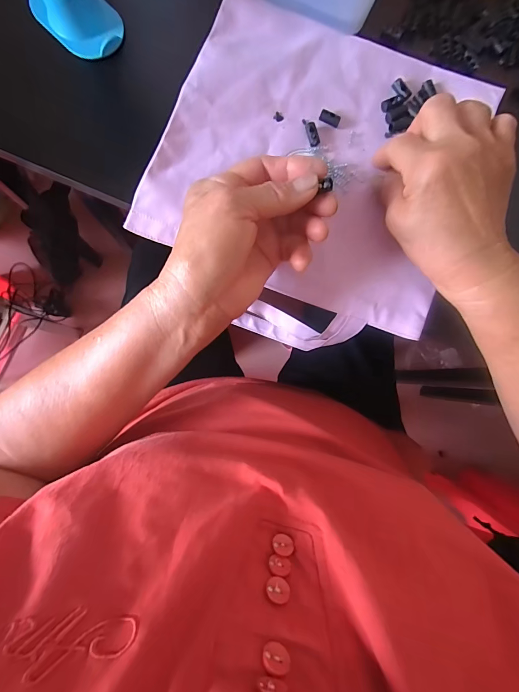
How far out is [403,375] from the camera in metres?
1.068

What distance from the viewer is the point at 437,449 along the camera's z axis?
1047 mm

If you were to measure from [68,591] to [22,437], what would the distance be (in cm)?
12.9

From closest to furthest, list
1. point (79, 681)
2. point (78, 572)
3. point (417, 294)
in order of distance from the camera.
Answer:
point (79, 681), point (78, 572), point (417, 294)

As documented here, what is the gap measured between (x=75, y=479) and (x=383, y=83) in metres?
0.400

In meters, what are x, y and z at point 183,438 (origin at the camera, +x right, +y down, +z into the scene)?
(-0.056, 0.068, 0.249)

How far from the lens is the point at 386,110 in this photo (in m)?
0.303

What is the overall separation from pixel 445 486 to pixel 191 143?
3.767 ft

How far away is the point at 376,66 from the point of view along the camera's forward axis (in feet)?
1.000

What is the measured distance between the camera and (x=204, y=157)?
290 millimetres

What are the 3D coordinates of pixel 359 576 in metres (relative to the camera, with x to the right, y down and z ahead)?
(0.050, 0.115, 0.170)

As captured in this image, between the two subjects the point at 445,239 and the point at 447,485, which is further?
the point at 447,485

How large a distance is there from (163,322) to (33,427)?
0.407ft

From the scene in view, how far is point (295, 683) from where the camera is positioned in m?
0.139

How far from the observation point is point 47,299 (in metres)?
1.002

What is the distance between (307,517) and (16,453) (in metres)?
0.205

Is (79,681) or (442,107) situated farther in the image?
(442,107)

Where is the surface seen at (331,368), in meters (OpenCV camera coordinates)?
(0.103, 0.032, 0.482)

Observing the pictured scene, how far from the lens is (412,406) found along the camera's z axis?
1.077 metres

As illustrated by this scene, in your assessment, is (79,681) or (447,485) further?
(447,485)

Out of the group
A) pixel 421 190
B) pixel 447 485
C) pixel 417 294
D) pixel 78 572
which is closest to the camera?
pixel 78 572

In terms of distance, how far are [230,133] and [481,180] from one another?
0.653 feet

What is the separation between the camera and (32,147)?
37.0cm
